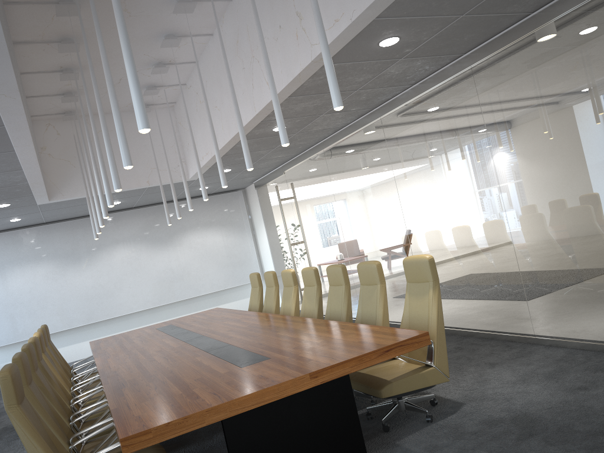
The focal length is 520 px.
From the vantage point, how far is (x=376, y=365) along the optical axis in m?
5.06

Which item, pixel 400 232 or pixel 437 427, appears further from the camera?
pixel 400 232

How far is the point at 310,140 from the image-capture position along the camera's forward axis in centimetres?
939

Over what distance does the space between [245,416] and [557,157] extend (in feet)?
13.2

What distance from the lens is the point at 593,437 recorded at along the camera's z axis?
3.65 meters

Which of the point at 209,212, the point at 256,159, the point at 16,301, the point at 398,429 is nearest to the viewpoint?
the point at 398,429

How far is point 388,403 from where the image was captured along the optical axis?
4.86m

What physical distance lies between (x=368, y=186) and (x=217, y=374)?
203 inches

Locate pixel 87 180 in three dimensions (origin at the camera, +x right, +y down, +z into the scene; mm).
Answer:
(-3514, -747, 8549)

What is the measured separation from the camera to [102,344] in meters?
8.09

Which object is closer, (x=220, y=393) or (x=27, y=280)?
(x=220, y=393)

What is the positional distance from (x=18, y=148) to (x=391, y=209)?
518 centimetres

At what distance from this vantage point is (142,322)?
12937 millimetres

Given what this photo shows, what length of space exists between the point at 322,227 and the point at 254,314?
3318 millimetres

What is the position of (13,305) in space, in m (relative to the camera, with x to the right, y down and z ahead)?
(-6.44, 1.77, 11.69)

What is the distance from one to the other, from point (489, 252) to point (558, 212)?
1.17 meters

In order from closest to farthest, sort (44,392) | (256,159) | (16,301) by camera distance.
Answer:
(44,392) < (256,159) < (16,301)

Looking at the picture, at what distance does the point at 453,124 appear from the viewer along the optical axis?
21.7 feet

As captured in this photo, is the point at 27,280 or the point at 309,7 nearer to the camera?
the point at 309,7

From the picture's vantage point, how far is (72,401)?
5633 millimetres

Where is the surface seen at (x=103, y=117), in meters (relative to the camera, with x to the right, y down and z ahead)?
(-1.86, -1.03, 4.91)

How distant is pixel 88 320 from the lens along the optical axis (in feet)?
40.2

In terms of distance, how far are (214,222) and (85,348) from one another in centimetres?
436
